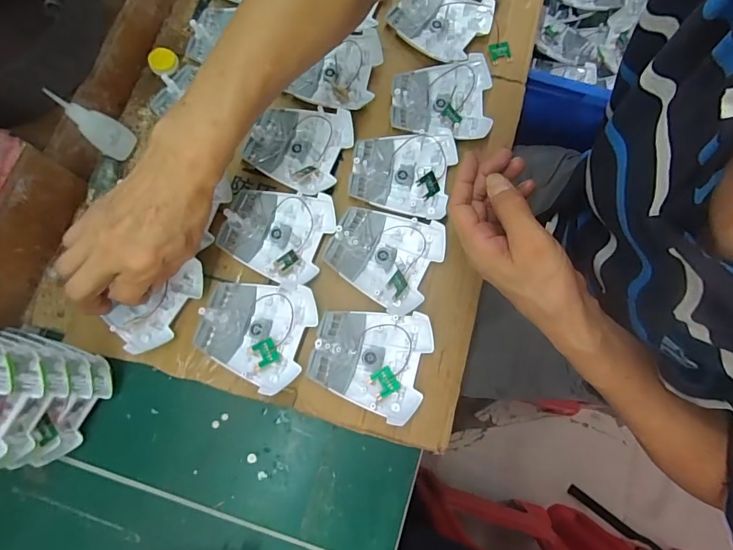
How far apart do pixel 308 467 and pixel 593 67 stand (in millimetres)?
699

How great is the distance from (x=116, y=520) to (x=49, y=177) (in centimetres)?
32.9

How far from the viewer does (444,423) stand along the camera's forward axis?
383 millimetres

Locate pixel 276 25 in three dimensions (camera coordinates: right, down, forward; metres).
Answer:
(-0.064, -0.176, 0.287)

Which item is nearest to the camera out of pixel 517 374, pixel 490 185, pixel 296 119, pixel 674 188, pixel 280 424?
pixel 674 188

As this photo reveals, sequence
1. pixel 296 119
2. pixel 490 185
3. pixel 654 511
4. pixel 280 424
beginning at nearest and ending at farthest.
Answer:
pixel 490 185 < pixel 280 424 < pixel 296 119 < pixel 654 511

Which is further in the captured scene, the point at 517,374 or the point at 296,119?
the point at 517,374

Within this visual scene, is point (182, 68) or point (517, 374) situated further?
point (517, 374)

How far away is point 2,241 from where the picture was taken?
14.53 inches

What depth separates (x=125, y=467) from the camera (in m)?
0.38

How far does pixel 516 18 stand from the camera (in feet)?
1.55

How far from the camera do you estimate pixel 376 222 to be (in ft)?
1.39

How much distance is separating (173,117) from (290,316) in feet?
0.65

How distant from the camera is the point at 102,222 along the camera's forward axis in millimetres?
315

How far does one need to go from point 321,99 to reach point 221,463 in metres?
0.40

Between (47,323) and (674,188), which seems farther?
(47,323)

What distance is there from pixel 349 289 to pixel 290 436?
0.15m

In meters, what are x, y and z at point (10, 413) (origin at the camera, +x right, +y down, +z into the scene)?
(-0.275, 0.107, 0.313)

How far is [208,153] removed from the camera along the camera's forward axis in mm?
314

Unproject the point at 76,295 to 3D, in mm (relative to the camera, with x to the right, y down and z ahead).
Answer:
(-227, 16, 318)

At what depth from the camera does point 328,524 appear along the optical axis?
14.65 inches

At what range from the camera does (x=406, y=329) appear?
395mm

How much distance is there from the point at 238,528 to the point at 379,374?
190 mm
